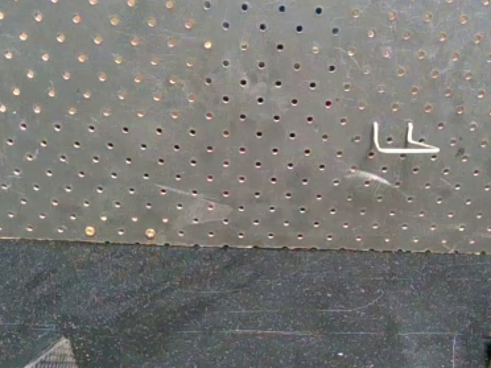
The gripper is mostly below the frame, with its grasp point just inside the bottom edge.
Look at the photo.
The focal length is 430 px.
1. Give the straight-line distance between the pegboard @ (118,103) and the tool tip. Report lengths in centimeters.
The fingertips are 28 centimetres from the pegboard.
